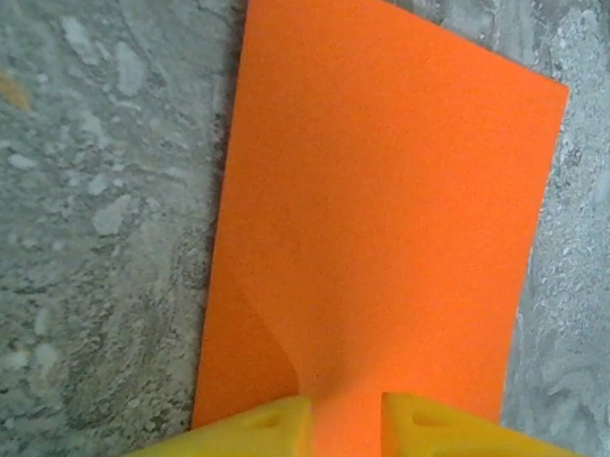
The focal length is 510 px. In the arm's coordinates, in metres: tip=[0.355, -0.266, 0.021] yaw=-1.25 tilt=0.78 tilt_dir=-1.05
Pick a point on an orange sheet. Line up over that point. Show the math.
Orange sheet: pixel (391, 146)
Where the gripper would land: (327, 411)
Error right in the picture ≈ 0.014 m
Error up in the picture ≈ 0.048 m
Picture right, in the arm's axes = (cos(yaw), sin(yaw)) = (cos(-1.25), sin(-1.25)) = (0.315, -0.949)
Picture up, in the arm's axes = (-sin(yaw), cos(yaw)) = (0.949, 0.315)
Move = error right × picture right + error up × picture up = 0.014 × (0.315, -0.949) + 0.048 × (0.949, 0.315) = (0.050, 0.002) m
Goal = tip + move = (0.355, -0.266) + (0.050, 0.002) = (0.405, -0.264) m
Distance to move = √(0.050² + 0.002²) = 0.050 m
Already lined up (within 0.02 m)? 0.050 ≥ 0.02, so no
